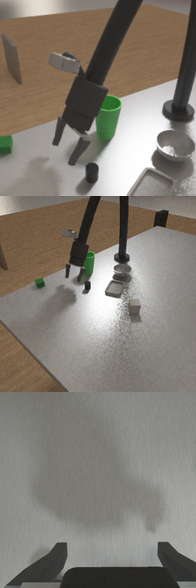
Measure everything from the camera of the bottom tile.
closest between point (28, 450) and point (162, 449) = point (162, 449)
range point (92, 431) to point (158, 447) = 82 millimetres
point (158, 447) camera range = 241 millimetres
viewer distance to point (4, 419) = 304 millimetres
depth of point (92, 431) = 267 millimetres
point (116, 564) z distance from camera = 205 millimetres
